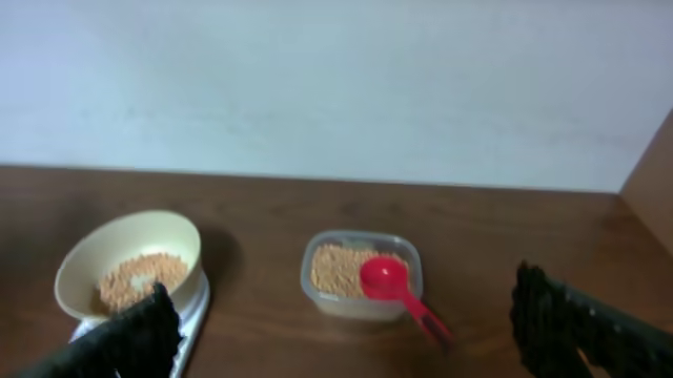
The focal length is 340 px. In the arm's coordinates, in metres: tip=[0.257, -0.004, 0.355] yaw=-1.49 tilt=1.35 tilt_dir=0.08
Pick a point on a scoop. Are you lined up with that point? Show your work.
Scoop: pixel (398, 290)
Where the gripper would land if it went straight down: below the picture
Gap right in the picture: about 0.085 m
Gap up in the picture: about 0.210 m
Picture right, in the arm's axes = (cos(yaw), sin(yaw)) = (cos(-1.49), sin(-1.49)) = (0.081, -0.997)
Picture up, in the arm's axes = (-sin(yaw), cos(yaw)) = (0.997, 0.081)
Move = gap right * picture right + gap up * picture up = 0.085 * (0.081, -0.997) + 0.210 * (0.997, 0.081) = (0.216, -0.068) m
New position = tip + move = (0.257, -0.004) + (0.216, -0.068) = (0.473, -0.072) m
Distance to move = sqrt(0.216^2 + (-0.068)^2) = 0.226 m
Lined up (within 0.02 m)? 0.226 >= 0.02, so no
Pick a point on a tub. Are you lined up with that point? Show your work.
Tub: pixel (334, 271)
Where the gripper would land if it went straight down: below the picture
Gap right in the picture: about 0.006 m
Gap up in the picture: about 0.254 m
Picture right, in the arm's axes = (cos(yaw), sin(yaw)) = (cos(-1.49), sin(-1.49)) = (0.081, -0.997)
Picture up, in the arm's axes = (-sin(yaw), cos(yaw)) = (0.997, 0.081)
Move = gap right * picture right + gap up * picture up = 0.006 * (0.081, -0.997) + 0.254 * (0.997, 0.081) = (0.254, 0.015) m
New position = tip + move = (0.257, -0.004) + (0.254, 0.015) = (0.511, 0.011) m
Distance to move = sqrt(0.254^2 + 0.015^2) = 0.254 m
Lined up (within 0.02 m)? 0.254 >= 0.02, so no
